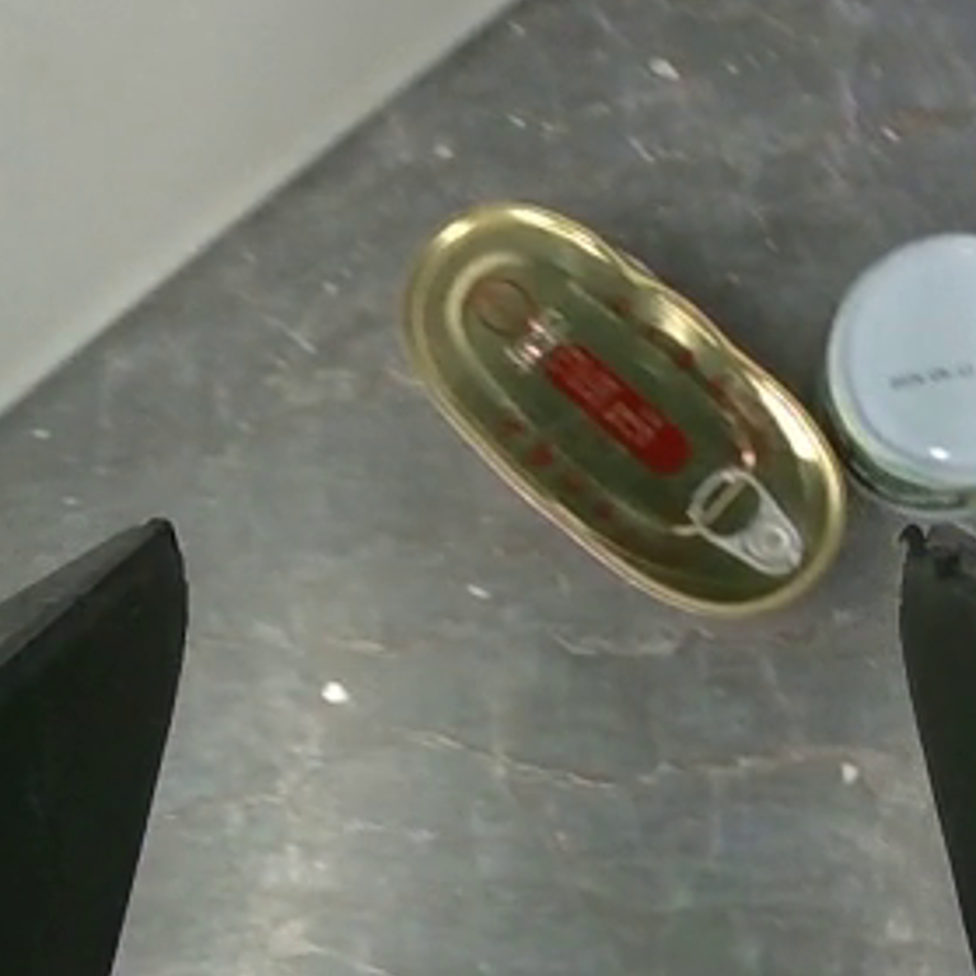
Determine the distance from the small grey-lidded can at (960, 355) to the gold oval tin at (596, 390). In inches, please. Answer in JSON.
Answer: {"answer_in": 4.0}
What does the gold oval tin at (596, 390) measure lengthwise? In inches, please. Answer in JSON.
Answer: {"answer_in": 5.7}
need width of the gold oval tin at (596, 390)
In inches, please. Answer in JSON.
Answer: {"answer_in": 2.8}
